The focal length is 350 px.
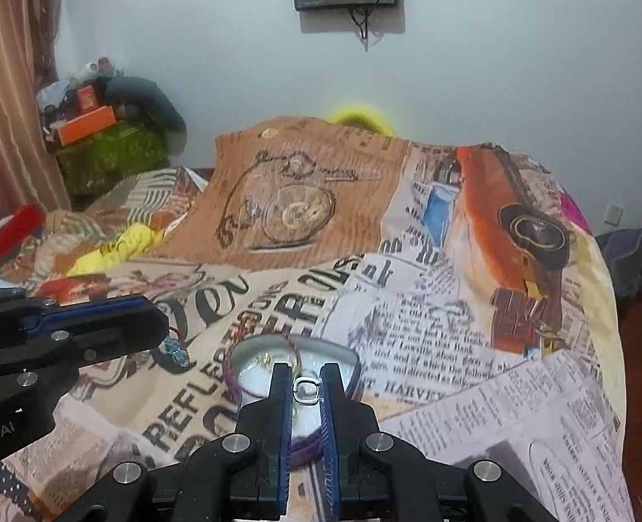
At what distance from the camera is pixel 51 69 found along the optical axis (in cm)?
138.7

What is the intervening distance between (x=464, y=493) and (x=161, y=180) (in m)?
1.185

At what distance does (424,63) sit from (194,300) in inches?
49.23

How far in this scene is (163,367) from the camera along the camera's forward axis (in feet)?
0.889

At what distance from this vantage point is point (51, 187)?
1425mm

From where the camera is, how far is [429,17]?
1.030 metres

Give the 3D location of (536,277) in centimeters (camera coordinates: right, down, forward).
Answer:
(34.8, 2.0, 48.7)

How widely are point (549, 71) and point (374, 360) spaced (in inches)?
53.50

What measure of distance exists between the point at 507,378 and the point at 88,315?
0.286m

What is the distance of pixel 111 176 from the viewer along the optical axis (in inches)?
53.85

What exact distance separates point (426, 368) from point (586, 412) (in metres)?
0.151

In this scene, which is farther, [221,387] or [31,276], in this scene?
[31,276]

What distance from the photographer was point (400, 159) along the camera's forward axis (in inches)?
28.84

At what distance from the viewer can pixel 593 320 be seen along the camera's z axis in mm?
407

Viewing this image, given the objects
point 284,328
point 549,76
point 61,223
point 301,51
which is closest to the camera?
point 284,328

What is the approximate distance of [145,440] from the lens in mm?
201

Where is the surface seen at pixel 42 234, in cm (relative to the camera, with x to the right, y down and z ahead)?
(-86.1, -10.4, 82.9)

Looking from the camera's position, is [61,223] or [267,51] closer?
[61,223]

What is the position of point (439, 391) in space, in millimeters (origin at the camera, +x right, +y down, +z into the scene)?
(93, 98, 244)

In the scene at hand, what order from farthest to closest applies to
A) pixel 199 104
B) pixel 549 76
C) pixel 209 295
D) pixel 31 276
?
pixel 199 104
pixel 549 76
pixel 31 276
pixel 209 295

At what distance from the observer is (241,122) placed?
1.538 metres

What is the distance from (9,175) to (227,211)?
1.569 metres
